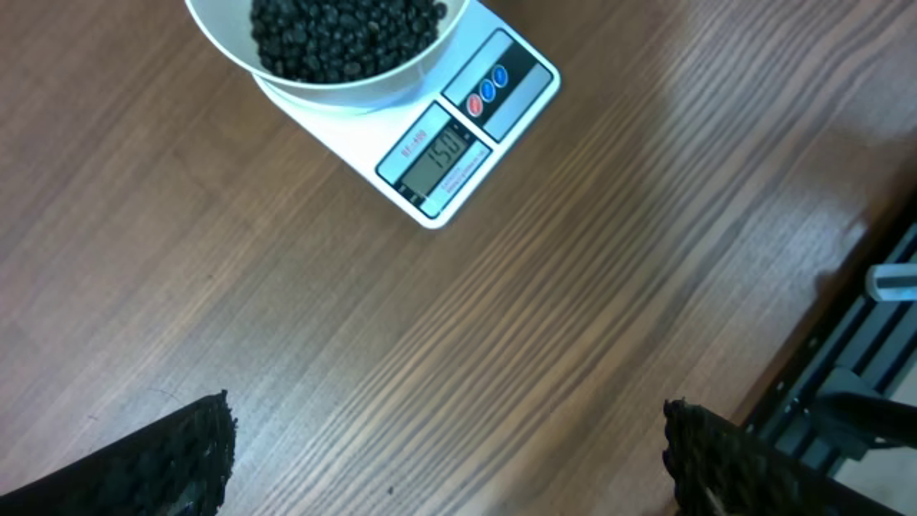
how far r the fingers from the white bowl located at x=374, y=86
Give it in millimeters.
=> 211
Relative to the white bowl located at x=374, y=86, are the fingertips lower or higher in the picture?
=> lower
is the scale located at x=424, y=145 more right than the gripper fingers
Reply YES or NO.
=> NO
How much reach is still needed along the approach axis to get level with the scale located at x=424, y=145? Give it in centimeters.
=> 25.7
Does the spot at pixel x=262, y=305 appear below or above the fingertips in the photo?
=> above
